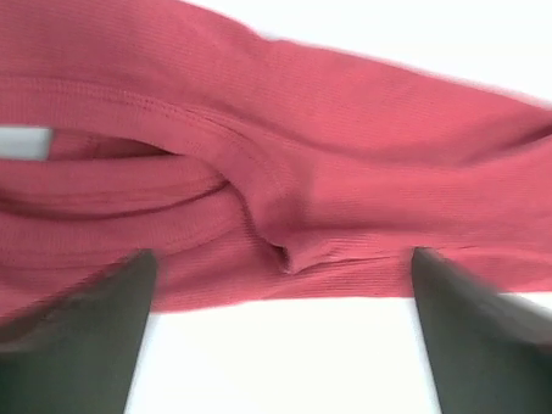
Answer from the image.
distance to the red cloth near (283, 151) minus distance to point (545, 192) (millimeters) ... -67
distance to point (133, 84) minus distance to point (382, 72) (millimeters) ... -47
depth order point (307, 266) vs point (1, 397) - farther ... point (307, 266)
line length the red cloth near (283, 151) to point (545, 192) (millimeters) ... 177
